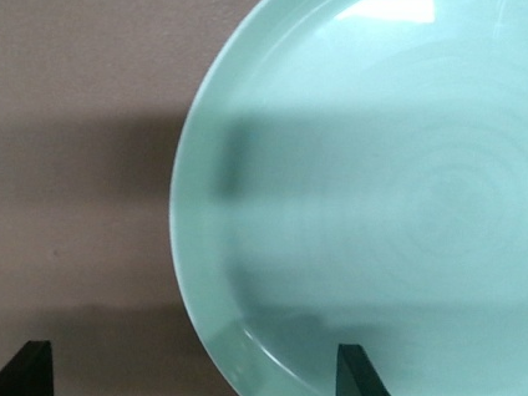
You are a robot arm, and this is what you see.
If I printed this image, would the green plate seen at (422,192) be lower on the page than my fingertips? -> No.
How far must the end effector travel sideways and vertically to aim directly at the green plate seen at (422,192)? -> Approximately 7.5 cm to the right and 5.6 cm up.
